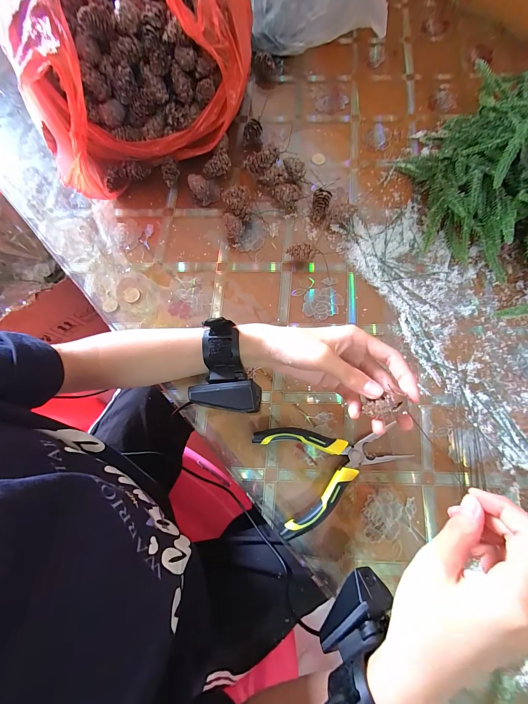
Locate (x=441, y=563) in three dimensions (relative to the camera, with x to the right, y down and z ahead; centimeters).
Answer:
(10.6, 12.7, 16.8)

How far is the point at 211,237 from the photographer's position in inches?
14.33

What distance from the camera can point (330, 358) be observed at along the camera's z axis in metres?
0.222

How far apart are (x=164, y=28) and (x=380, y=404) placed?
0.422 m

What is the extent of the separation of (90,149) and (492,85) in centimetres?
50.0

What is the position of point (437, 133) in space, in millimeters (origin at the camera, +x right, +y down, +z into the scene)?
(244, -309, 395)

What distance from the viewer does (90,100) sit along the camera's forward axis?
0.310 m

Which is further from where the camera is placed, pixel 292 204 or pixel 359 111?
pixel 359 111

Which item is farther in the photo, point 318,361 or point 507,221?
point 507,221

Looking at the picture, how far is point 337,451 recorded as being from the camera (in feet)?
0.933

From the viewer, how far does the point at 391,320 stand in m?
0.335

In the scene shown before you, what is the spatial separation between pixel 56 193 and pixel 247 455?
0.433 meters

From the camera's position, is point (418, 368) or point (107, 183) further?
point (107, 183)

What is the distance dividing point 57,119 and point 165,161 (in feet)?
0.388

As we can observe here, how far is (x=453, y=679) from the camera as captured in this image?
15.5 cm

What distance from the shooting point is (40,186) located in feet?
1.272

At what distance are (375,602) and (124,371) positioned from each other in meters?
0.287

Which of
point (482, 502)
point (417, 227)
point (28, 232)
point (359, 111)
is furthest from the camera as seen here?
point (28, 232)

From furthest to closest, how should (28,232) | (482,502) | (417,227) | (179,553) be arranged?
(28,232) → (417,227) → (179,553) → (482,502)

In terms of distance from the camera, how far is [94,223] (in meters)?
0.376

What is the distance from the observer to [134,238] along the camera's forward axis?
36.8cm

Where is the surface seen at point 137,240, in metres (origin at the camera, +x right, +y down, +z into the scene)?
(-0.166, -0.145, 0.367)

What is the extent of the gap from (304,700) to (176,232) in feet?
1.530
